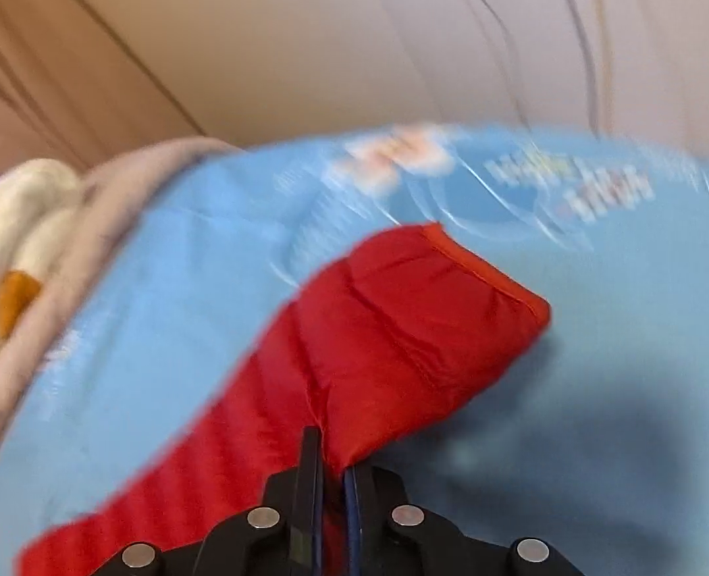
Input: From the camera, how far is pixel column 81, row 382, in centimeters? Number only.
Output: 36.3
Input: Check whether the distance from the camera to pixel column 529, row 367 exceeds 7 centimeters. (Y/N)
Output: Y
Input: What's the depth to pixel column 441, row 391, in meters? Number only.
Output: 0.119
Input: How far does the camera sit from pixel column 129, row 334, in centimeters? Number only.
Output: 35.8
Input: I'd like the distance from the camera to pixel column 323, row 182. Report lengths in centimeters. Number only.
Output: 32.4
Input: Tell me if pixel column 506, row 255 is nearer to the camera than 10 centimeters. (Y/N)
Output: N
